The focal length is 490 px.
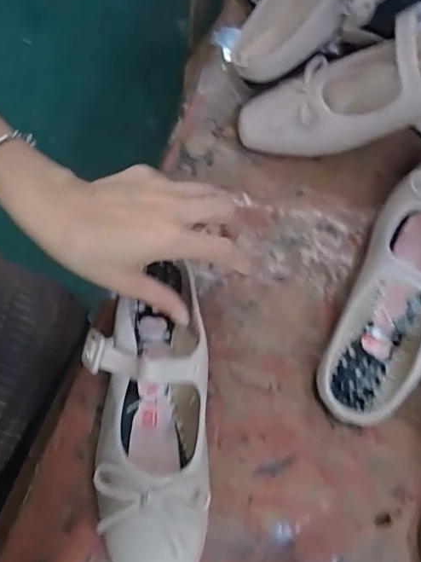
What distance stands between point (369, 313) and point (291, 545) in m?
0.181

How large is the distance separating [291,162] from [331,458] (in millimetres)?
256

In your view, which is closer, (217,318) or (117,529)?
(117,529)

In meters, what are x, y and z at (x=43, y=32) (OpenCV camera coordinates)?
(-0.537, -0.795, 1.517)

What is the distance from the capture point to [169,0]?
60.00 inches

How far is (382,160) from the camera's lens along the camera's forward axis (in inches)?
18.53

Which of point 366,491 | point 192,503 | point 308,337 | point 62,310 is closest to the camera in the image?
point 192,503

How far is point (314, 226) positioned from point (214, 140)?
125 millimetres

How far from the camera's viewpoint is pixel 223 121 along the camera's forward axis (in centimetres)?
48.1

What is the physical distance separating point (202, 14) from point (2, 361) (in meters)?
1.303

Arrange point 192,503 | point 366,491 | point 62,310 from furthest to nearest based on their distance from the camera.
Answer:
point 62,310, point 366,491, point 192,503

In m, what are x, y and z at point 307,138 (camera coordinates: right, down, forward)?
(0.080, -0.122, 0.433)

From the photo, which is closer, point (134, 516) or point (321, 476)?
point (134, 516)

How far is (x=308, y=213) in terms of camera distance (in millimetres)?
458

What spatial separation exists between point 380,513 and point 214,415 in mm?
132

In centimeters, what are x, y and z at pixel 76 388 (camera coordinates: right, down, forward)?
(-10.5, 8.3, 37.5)

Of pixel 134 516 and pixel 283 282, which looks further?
pixel 283 282

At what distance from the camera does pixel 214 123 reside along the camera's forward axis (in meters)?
0.478

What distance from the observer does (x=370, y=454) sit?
1.254ft

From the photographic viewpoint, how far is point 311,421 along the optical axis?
0.387 meters

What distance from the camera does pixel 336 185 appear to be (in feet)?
1.526

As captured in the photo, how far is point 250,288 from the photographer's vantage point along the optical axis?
422 millimetres

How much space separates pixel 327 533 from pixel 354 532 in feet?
0.060
